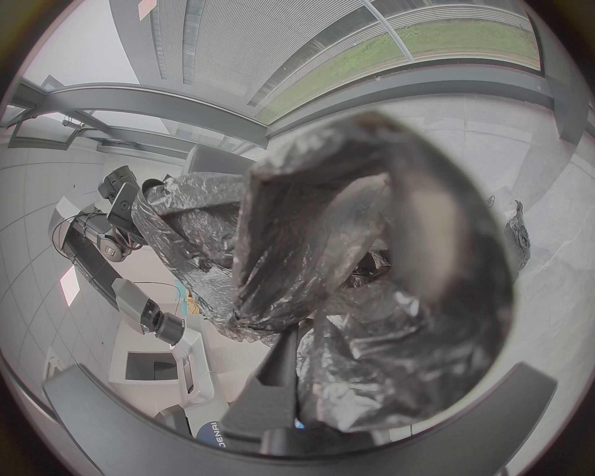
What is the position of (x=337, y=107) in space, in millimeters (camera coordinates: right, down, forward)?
(162, -521, 522)

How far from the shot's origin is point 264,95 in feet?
2.159

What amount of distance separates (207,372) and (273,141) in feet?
4.114

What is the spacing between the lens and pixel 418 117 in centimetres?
30.4

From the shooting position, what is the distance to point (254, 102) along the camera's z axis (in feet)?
2.410

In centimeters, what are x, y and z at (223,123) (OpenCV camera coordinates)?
(-49.4, -77.3, 87.8)

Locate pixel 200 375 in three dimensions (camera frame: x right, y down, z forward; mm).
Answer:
(-213, 302, 255)

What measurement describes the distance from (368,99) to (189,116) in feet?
3.369

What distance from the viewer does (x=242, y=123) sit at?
0.941 meters

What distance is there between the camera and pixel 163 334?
31.8 centimetres

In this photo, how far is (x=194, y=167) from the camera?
30.9 centimetres

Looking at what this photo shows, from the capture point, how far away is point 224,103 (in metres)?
0.778

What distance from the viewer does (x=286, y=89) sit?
58.1 cm

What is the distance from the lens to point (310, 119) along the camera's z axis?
0.677 m
